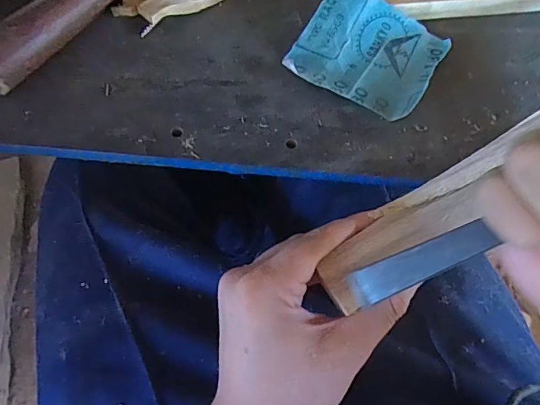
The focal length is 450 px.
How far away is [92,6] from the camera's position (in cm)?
29.9

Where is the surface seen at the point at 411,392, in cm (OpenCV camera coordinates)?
(9.4, 12.5, 29.9)

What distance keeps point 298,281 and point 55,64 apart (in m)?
0.209

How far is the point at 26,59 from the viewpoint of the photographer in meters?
0.269

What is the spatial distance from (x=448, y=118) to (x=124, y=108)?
206mm

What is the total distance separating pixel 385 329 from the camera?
237 mm

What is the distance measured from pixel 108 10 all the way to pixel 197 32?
63 millimetres

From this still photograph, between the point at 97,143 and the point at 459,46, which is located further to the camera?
the point at 459,46

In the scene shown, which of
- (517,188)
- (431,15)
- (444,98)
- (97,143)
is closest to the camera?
(517,188)

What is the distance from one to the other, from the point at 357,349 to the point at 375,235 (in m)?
0.061

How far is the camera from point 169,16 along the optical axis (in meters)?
0.317

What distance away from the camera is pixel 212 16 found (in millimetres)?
325

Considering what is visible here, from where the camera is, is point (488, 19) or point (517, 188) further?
point (488, 19)

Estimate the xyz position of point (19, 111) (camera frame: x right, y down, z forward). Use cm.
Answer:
(-15.1, -5.5, 27.3)

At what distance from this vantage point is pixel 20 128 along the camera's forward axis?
268mm

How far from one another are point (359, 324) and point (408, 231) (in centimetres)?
5.7

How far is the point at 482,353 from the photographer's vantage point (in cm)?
32.8

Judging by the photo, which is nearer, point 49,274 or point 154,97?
point 154,97

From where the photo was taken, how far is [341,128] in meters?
0.282

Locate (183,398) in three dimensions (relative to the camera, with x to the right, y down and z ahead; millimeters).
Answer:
(-61, 137, 317)

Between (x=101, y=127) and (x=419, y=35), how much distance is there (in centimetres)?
22.6

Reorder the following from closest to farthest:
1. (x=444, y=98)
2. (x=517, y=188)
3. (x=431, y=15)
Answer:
(x=517, y=188), (x=444, y=98), (x=431, y=15)

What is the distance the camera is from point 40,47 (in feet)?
0.896
